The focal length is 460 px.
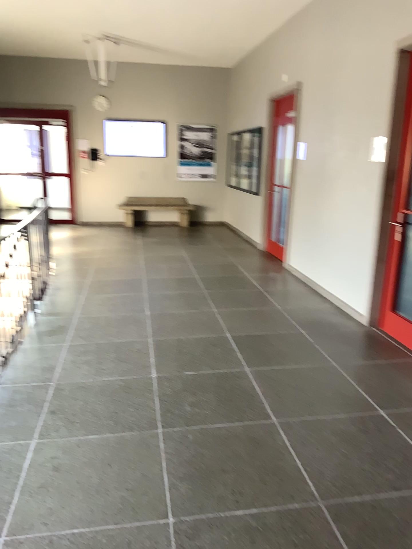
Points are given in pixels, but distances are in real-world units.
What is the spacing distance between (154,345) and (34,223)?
67.8 inches

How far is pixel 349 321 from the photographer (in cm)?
441

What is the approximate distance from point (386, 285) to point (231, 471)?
248 centimetres

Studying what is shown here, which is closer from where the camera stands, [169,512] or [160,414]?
[169,512]

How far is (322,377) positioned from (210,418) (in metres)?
0.98

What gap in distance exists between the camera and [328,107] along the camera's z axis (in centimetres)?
497

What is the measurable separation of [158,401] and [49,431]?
0.68m

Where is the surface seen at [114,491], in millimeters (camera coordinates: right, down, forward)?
(-434, 1018, 2137)

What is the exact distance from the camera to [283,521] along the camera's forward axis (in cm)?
199

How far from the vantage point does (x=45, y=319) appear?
4.30 m

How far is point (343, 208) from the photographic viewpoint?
4711mm

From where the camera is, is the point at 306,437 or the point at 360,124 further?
the point at 360,124

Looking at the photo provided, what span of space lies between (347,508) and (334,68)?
429 cm

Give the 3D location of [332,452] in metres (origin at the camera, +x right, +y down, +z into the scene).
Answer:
(0.67, 0.96, 2.45)

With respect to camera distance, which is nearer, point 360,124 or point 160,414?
point 160,414

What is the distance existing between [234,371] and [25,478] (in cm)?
159

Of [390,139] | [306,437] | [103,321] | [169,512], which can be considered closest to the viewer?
[169,512]

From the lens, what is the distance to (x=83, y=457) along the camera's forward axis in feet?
7.80

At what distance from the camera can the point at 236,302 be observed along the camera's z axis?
194 inches

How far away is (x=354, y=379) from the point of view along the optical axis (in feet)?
10.7

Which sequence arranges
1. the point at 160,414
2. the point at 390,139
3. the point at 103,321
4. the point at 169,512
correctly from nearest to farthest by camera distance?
1. the point at 169,512
2. the point at 160,414
3. the point at 390,139
4. the point at 103,321

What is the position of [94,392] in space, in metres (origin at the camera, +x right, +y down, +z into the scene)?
(-0.74, 0.79, 3.02)

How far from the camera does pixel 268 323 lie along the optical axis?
433 centimetres
